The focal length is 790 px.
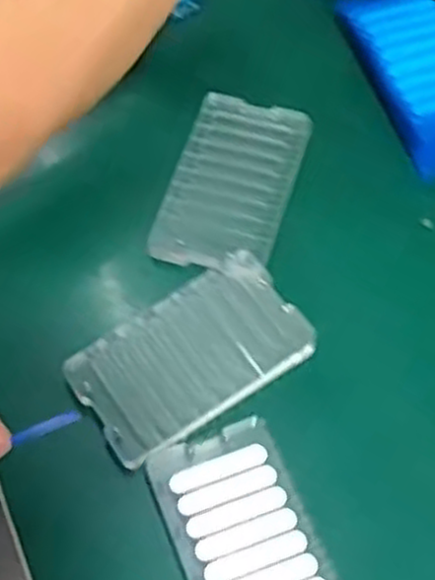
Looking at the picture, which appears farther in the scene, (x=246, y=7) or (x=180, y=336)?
(x=246, y=7)

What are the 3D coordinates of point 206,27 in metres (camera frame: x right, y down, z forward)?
(-0.009, -0.191, 0.607)

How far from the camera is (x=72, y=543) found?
0.376m

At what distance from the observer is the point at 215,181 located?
48.1 cm

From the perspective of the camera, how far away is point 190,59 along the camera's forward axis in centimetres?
59.5

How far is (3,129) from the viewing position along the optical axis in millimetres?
412

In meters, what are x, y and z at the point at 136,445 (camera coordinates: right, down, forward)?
(-0.042, 0.080, 0.398)

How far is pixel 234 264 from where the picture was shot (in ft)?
1.449

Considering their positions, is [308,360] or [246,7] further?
[246,7]

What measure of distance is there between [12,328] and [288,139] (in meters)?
0.239

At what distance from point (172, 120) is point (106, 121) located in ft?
0.217

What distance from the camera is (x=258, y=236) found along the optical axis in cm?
46.6

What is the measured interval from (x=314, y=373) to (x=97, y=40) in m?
0.211

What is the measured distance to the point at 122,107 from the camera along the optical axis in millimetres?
566

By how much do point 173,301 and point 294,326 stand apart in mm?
67

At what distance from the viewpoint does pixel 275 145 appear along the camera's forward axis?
0.498 metres

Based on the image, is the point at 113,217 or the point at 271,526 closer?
the point at 271,526

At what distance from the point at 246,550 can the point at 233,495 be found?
0.028 meters

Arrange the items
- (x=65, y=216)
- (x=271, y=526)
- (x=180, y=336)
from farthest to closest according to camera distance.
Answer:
(x=65, y=216), (x=180, y=336), (x=271, y=526)

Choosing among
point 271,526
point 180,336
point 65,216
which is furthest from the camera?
point 65,216

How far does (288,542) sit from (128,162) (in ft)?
1.064

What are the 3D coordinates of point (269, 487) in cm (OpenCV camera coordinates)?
(2.6, 9.8, 38.3)

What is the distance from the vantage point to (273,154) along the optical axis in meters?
0.495
